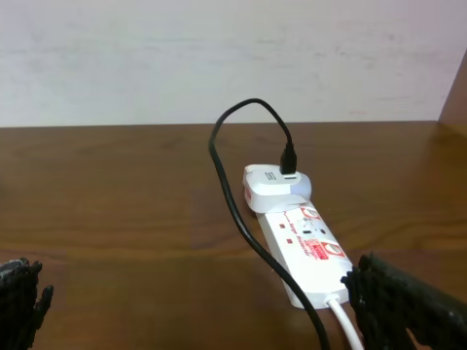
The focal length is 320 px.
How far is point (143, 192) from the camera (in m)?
0.418
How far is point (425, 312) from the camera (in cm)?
6.4
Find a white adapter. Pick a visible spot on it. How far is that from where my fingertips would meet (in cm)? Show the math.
Where the fingertips would meet: at (187, 289), depth ≈ 9.5 cm
White adapter: at (305, 249), depth ≈ 29.7 cm
Ahead = object depth - fingertip depth = 29.7 - 9.5 = 20.2 cm
Right of the fingertips ≈ 11.2 cm
Down from the fingertips ≈ 3.7 cm
Straight-line distance = √(ahead² + right² + down²) = √(20.2² + 11.2² + 3.7²) = 23.4 cm
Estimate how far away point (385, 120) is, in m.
0.638
